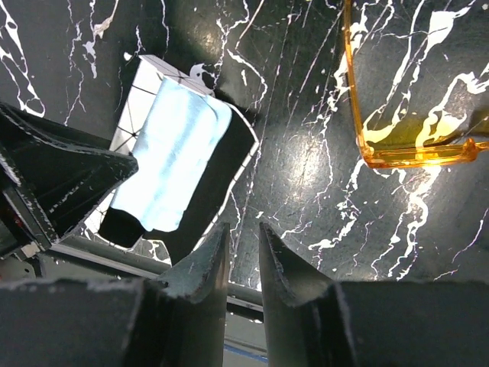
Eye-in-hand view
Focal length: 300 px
Prompt: How wide must the gripper open to fit around the light blue cloth? Measure in inches.
Response: About 2.2 inches

